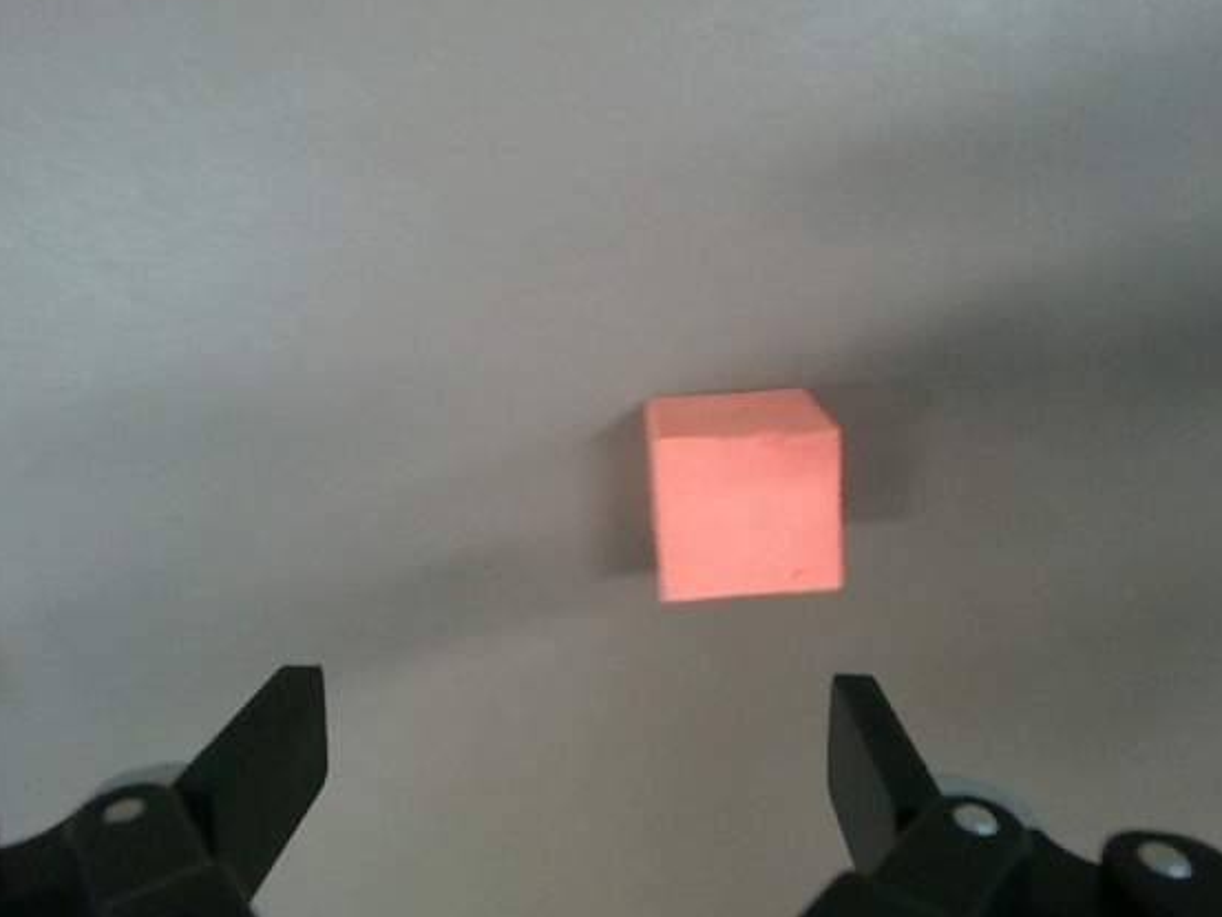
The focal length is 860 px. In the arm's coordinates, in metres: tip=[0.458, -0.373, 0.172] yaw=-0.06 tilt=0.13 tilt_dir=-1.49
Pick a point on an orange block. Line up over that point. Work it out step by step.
Orange block: at (743, 498)
Going straight down, the gripper lands at: (596, 455)
Gap right in the picture ≈ 0.051 m
Gap up in the picture ≈ -0.001 m
Picture right, in the arm's axes = (cos(yaw), sin(yaw)) = (cos(-0.06), sin(-0.06)) = (0.998, -0.060)
Picture up, in the arm's axes = (-sin(yaw), cos(yaw)) = (0.060, 0.998)
Move = gap right × picture right + gap up × picture up = 0.051 × (0.998, -0.060) + (-0.001) × (0.060, 0.998) = (0.051, -0.004) m
Goal = tip + move = (0.458, -0.373) + (0.051, -0.004) = (0.509, -0.377) m
Distance to move = √(0.051² + (-0.004)²) = 0.051 m
Lined up already (within 0.02 m)? 0.051 ≥ 0.02, so no
